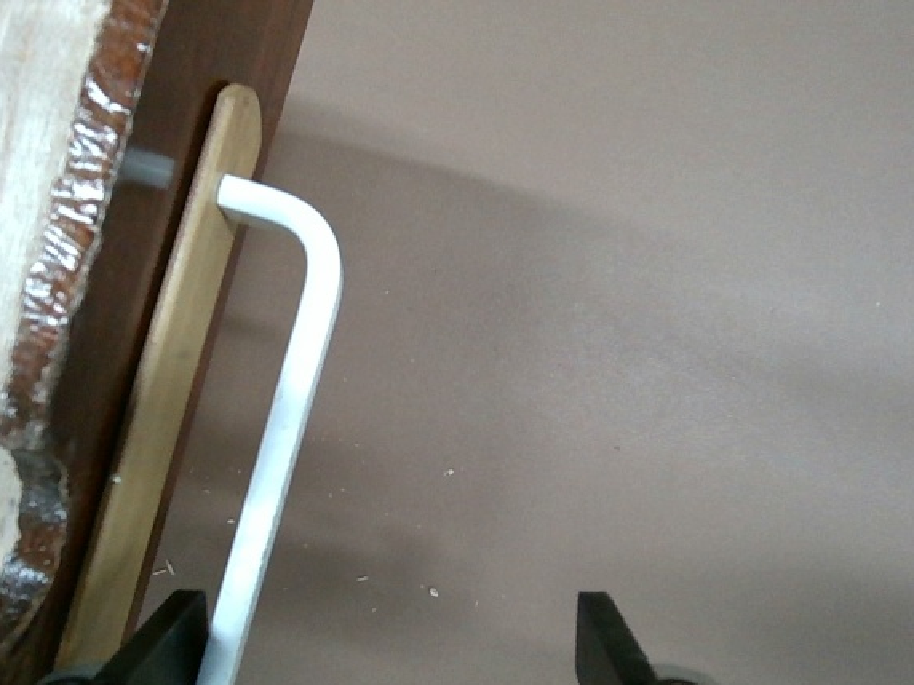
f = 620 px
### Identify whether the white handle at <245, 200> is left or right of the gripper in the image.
Left.

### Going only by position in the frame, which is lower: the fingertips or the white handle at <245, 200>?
The fingertips.

